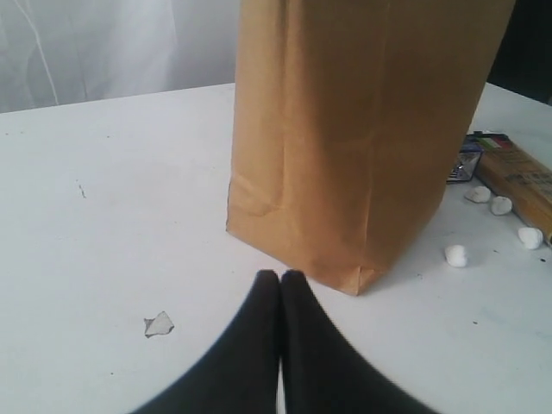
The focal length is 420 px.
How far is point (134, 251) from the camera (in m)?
0.387
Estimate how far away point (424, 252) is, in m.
0.409
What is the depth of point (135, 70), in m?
0.760
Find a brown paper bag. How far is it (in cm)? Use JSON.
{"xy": [359, 90], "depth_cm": 28.2}
